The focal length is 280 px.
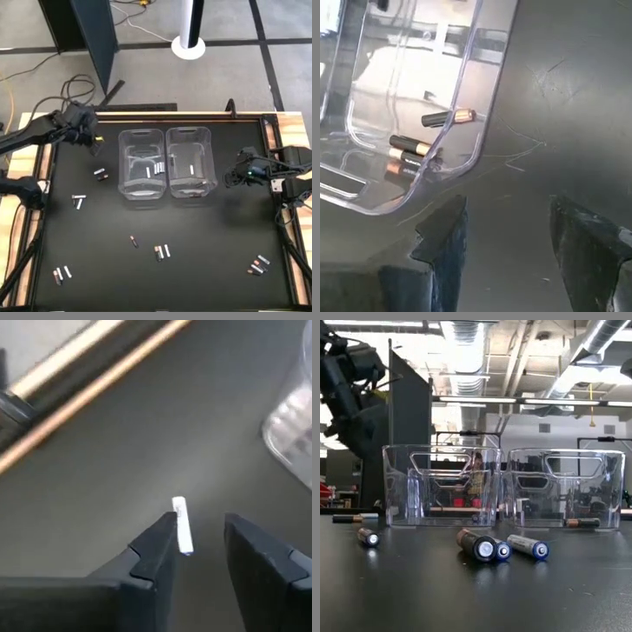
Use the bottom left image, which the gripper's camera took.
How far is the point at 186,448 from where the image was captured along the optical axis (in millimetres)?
224

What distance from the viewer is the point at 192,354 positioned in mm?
239

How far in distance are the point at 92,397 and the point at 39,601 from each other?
22.1cm

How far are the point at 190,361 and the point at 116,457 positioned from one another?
10.2 cm

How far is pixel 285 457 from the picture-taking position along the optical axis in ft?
0.708

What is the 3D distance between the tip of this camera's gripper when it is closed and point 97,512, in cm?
13.0

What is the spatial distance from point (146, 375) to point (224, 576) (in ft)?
0.567

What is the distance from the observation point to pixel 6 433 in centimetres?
22.0

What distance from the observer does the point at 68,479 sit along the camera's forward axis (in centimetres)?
22.8

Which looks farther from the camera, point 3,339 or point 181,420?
point 3,339

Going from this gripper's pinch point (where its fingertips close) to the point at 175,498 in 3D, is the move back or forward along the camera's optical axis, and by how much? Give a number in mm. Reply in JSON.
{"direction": "forward", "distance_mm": 110}

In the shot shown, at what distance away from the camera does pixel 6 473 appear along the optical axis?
0.771ft

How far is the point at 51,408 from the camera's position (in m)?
0.228

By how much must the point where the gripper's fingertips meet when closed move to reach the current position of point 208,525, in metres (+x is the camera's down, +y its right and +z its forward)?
(0.017, 0.022, 0.104)

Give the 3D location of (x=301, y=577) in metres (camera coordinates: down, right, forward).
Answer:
(0.022, 0.031, 0.058)

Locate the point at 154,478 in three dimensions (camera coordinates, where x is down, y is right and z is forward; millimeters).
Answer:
(2, -1, 222)

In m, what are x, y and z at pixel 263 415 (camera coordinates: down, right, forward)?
(-0.049, 0.088, 0.224)

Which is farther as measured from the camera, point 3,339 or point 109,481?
point 3,339

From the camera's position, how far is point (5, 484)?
0.765 feet

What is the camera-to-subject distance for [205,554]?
8.21 inches

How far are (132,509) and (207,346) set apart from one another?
0.152 meters

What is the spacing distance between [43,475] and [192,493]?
119mm

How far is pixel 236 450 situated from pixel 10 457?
0.596 ft

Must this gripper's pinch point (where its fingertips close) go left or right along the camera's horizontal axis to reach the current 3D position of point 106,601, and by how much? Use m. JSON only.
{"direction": "left", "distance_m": 0.024}
